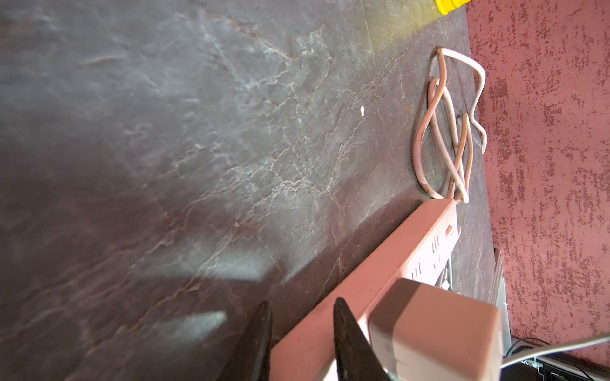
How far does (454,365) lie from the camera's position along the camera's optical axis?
0.080m

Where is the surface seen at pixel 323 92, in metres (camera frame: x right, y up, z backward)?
(0.013, 0.057, -0.135)

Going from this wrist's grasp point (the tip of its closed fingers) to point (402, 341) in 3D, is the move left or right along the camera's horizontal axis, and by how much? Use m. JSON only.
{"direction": "right", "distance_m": 0.043}

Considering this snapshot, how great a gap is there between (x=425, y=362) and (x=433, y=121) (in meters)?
0.246

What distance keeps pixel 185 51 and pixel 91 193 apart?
0.057 meters

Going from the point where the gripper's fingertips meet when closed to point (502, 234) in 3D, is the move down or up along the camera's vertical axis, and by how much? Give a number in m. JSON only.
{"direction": "down", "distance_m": 0.065}

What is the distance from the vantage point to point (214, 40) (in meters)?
0.090

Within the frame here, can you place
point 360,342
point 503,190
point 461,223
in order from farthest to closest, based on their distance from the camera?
1. point 503,190
2. point 461,223
3. point 360,342

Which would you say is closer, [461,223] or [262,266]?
[262,266]

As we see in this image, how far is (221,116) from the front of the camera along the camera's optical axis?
9.1cm

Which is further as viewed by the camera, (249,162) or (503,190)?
(503,190)

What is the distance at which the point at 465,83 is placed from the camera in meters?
0.392

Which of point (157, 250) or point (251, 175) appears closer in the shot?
point (157, 250)

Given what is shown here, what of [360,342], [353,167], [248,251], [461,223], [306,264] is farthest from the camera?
[461,223]

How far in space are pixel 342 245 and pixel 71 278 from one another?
123 millimetres

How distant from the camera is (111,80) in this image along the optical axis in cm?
6.8

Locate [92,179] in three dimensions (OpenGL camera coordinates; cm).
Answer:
(-6.3, 0.3, -6.4)

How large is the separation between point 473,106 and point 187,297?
48.5 centimetres

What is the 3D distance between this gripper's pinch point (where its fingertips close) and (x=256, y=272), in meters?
0.026

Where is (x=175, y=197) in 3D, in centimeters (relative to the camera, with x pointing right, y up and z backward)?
(-4.7, -0.3, -7.9)

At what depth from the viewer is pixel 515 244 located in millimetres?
560

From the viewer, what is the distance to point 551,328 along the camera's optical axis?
0.567m

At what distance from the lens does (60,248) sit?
0.195 ft

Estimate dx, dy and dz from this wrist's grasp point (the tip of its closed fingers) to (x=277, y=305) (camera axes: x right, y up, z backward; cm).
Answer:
(-1.2, -0.3, -1.0)

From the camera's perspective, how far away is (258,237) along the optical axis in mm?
100

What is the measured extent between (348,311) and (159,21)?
0.407ft

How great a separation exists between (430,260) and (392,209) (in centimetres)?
4.7
